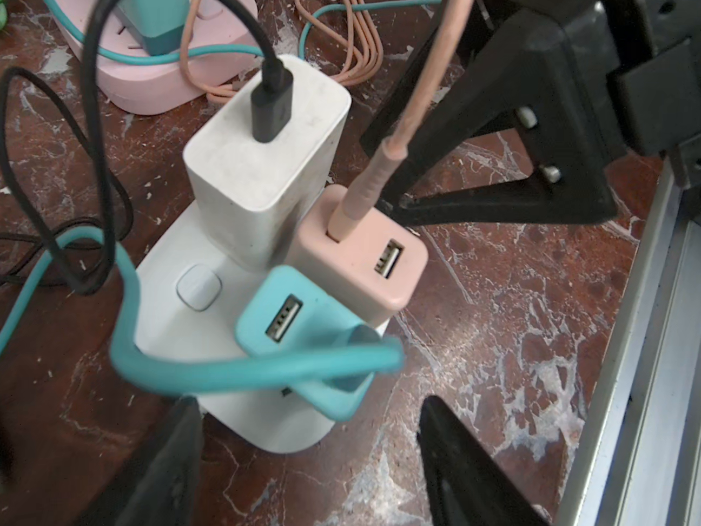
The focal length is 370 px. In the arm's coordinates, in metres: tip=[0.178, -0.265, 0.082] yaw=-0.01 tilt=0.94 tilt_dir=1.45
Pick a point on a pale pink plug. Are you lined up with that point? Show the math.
Pale pink plug: pixel (356, 257)
Going straight down, the gripper lands at: (282, 413)
Error right in the picture ≈ 0.016 m
Error up in the picture ≈ 0.043 m
Picture right, in the arm's axes = (cos(yaw), sin(yaw)) = (cos(-0.01), sin(-0.01)) = (1.000, -0.010)
Picture up, in the arm's axes = (-sin(yaw), cos(yaw)) = (0.010, 1.000)
Move = error right · picture right + error up · picture up = 0.016 · (1.000, -0.010) + 0.043 · (0.010, 1.000) = (0.016, 0.043) m
New position = tip + move = (0.178, -0.265) + (0.016, 0.043) = (0.194, -0.222) m
Distance to move = √(0.016² + 0.043²) = 0.046 m
Lined up (within 0.02 m)? 0.046 ≥ 0.02, so no
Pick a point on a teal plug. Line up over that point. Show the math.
Teal plug: pixel (320, 311)
Going straight down, the gripper lands at: (282, 413)
Error right in the picture ≈ 0.004 m
Error up in the picture ≈ 0.026 m
Picture right, in the arm's axes = (cos(yaw), sin(yaw)) = (cos(-0.01), sin(-0.01)) = (1.000, -0.010)
Picture up, in the arm's axes = (-sin(yaw), cos(yaw)) = (0.010, 1.000)
Move = error right · picture right + error up · picture up = 0.004 · (1.000, -0.010) + 0.026 · (0.010, 1.000) = (0.004, 0.026) m
New position = tip + move = (0.178, -0.265) + (0.004, 0.026) = (0.182, -0.239) m
Distance to move = √(0.004² + 0.026²) = 0.026 m
Lined up before the move (within 0.02 m)? 0.026 ≥ 0.02, so no
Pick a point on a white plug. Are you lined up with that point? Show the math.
White plug: pixel (261, 178)
Going straight down, the gripper lands at: (282, 413)
Error right in the picture ≈ -0.016 m
Error up in the picture ≈ 0.060 m
Picture right, in the arm's axes = (cos(yaw), sin(yaw)) = (cos(-0.01), sin(-0.01)) = (1.000, -0.010)
Picture up, in the arm's axes = (-sin(yaw), cos(yaw)) = (0.010, 1.000)
Move = error right · picture right + error up · picture up = -0.016 · (1.000, -0.010) + 0.060 · (0.010, 1.000) = (-0.015, 0.060) m
New position = tip + move = (0.178, -0.265) + (-0.015, 0.060) = (0.163, -0.205) m
Distance to move = √((-0.015)² + 0.060²) = 0.062 m
Lined up (within 0.02 m)? 0.062 ≥ 0.02, so no
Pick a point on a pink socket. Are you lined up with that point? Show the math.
Pink socket: pixel (153, 84)
Going straight down, the gripper lands at: (282, 413)
Error right in the picture ≈ -0.072 m
Error up in the picture ≈ 0.141 m
Picture right, in the arm's axes = (cos(yaw), sin(yaw)) = (cos(-0.01), sin(-0.01)) = (1.000, -0.010)
Picture up, in the arm's axes = (-sin(yaw), cos(yaw)) = (0.010, 1.000)
Move = error right · picture right + error up · picture up = -0.072 · (1.000, -0.010) + 0.141 · (0.010, 1.000) = (-0.071, 0.142) m
New position = tip + move = (0.178, -0.265) + (-0.071, 0.142) = (0.107, -0.123) m
Distance to move = √((-0.071)² + 0.142²) = 0.159 m
Lined up (within 0.02 m)? 0.159 ≥ 0.02, so no
